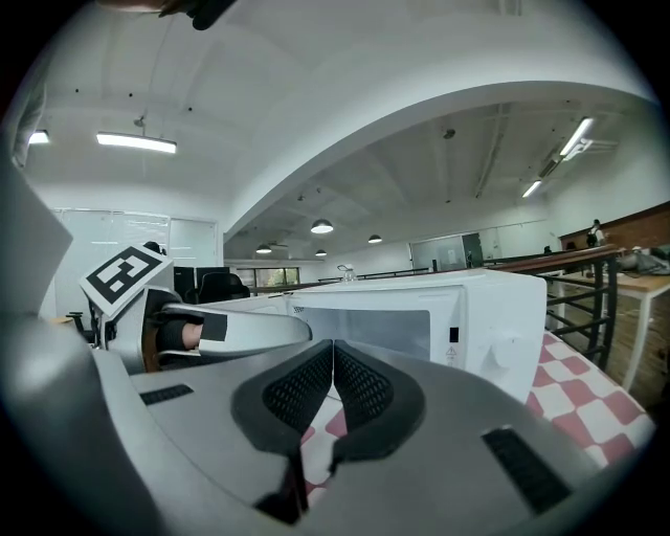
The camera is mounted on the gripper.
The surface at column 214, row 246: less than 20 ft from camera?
yes

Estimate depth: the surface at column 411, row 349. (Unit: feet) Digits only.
1.4

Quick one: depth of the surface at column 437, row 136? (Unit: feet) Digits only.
6.9

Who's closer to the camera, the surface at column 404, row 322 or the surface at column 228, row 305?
surface at column 228, row 305

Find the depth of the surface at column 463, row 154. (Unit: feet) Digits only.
7.9

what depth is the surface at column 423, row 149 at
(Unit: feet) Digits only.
8.1

